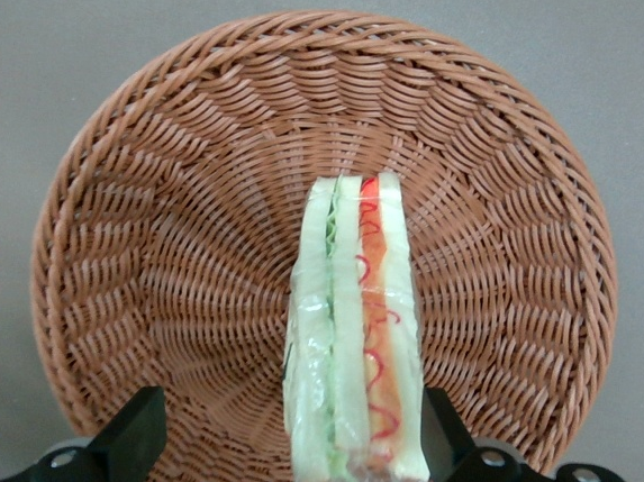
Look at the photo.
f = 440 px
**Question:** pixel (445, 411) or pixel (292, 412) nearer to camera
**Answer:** pixel (445, 411)

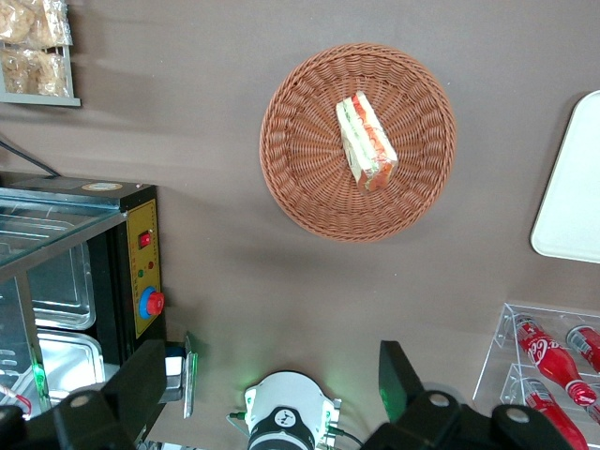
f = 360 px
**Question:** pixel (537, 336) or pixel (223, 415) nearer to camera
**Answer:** pixel (537, 336)

